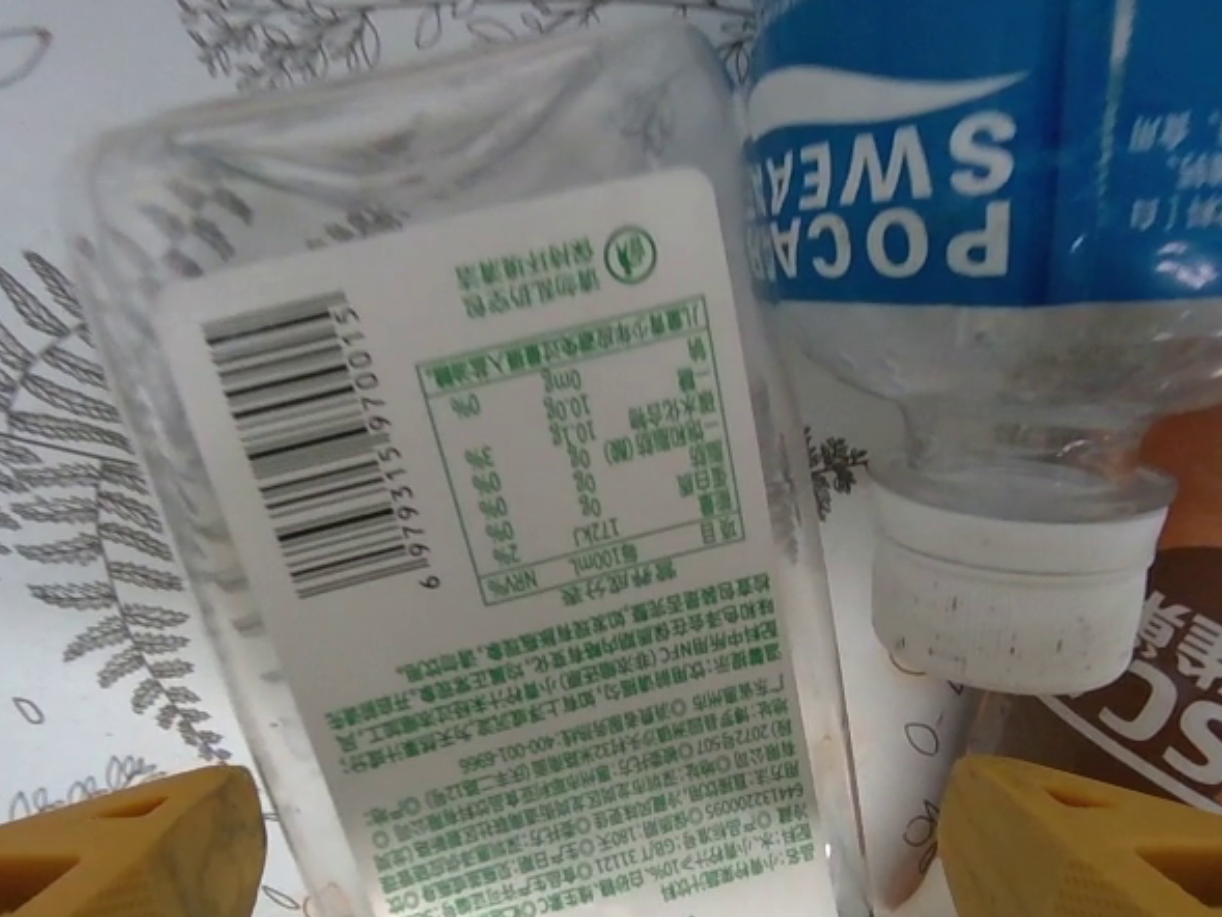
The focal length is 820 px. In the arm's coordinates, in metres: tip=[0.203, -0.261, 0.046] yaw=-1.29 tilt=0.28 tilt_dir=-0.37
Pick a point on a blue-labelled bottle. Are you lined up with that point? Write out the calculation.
Blue-labelled bottle: at (967, 208)
Where the gripper would land: (601, 802)
Error right in the picture ≈ 0.028 m
Error up in the picture ≈ 0.063 m
Picture right, in the arm's axes = (cos(yaw), sin(yaw)) = (cos(-1.29), sin(-1.29)) = (0.277, -0.961)
Picture up, in the arm's axes = (-sin(yaw), cos(yaw)) = (0.961, 0.277)
Move = error right × picture right + error up × picture up = 0.028 × (0.277, -0.961) + 0.063 × (0.961, 0.277) = (0.068, -0.009) m
New position = tip + move = (0.203, -0.261) + (0.068, -0.009) = (0.271, -0.270) m
Length of the move = √(0.068² + (-0.009)²) = 0.069 m
Lined up (within 0.02 m)? 0.069 ≥ 0.02, so no
